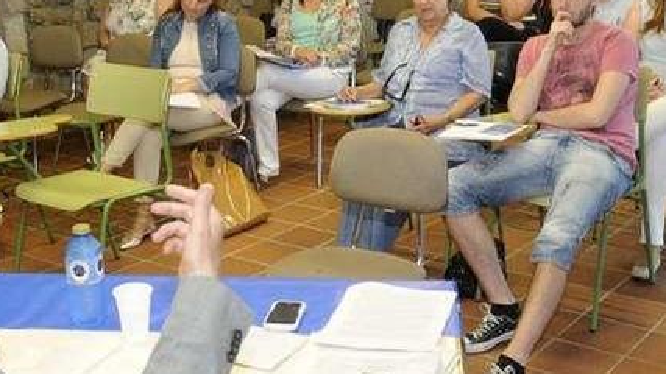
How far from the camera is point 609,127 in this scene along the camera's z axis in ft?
11.3

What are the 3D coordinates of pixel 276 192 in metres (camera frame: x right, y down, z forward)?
(-0.30, 0.03, 5.30)

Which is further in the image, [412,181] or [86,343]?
[412,181]

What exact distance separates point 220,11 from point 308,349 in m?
3.54

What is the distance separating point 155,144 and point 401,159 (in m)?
2.02

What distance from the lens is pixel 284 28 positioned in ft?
18.1

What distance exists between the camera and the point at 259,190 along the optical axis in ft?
17.5

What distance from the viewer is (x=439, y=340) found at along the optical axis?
1.77 metres

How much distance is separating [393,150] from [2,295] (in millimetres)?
1315

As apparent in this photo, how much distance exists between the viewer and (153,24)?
19.9ft

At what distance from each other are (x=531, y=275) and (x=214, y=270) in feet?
9.32

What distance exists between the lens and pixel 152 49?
5.21 meters

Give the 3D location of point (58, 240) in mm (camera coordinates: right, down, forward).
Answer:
(-1243, 242, 4550)

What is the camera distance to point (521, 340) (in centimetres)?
305

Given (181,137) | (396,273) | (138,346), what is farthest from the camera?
(181,137)

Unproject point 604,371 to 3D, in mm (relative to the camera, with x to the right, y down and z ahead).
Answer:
(853, 579, 3212)

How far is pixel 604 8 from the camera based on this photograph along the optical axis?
5136mm

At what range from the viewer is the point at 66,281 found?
83.3 inches

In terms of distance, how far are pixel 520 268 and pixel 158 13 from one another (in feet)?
9.78

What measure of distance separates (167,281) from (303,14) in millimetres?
3557

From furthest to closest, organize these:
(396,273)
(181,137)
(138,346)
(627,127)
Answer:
(181,137) > (627,127) > (396,273) > (138,346)

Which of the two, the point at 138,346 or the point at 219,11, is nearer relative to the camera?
the point at 138,346
